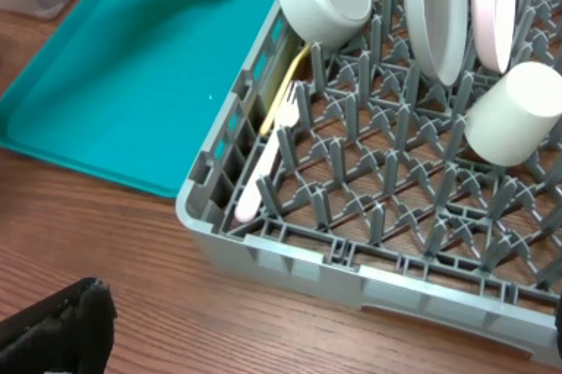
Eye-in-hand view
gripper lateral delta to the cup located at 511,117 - Right 15 centimetres.
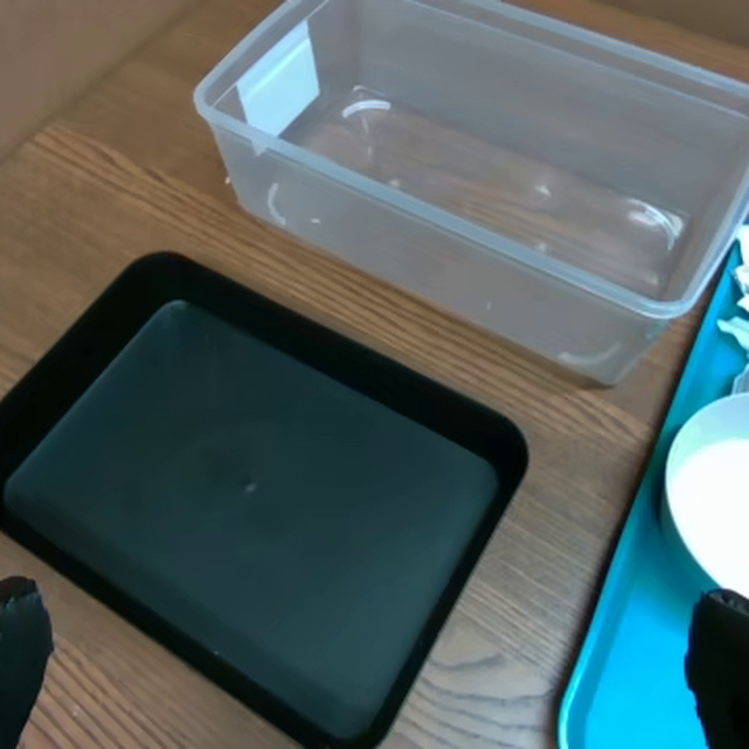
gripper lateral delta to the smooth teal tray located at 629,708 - Right 13 centimetres.
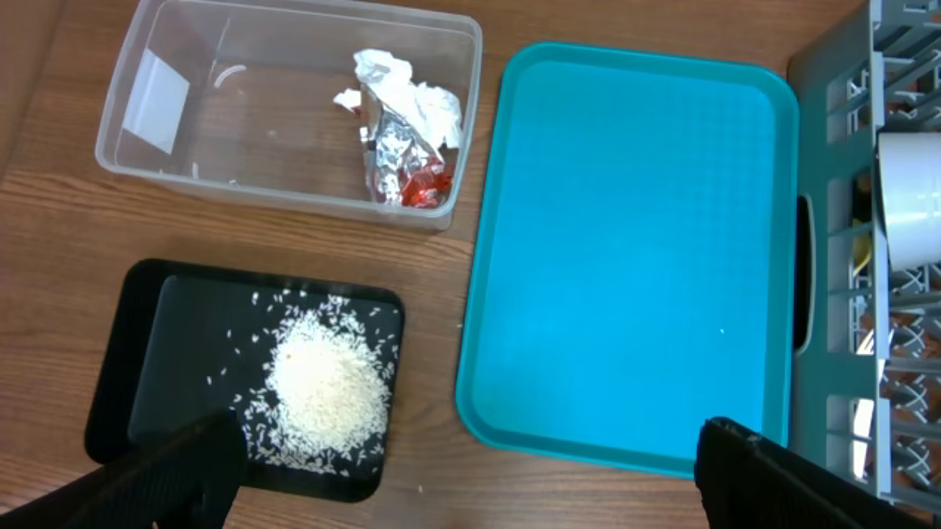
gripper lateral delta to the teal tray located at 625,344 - Right 15 centimetres.
